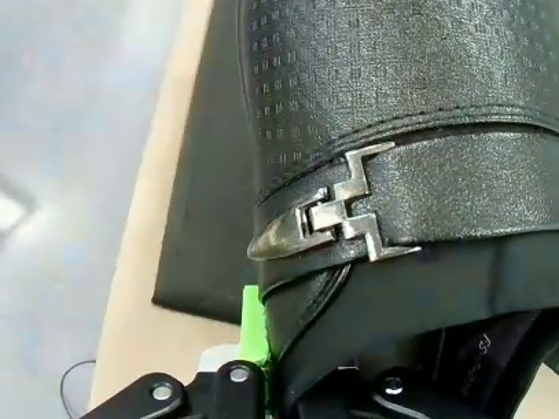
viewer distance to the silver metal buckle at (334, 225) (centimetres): 9
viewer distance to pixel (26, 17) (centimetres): 121
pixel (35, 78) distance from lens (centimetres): 120
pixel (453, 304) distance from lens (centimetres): 8
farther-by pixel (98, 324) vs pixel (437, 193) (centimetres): 107
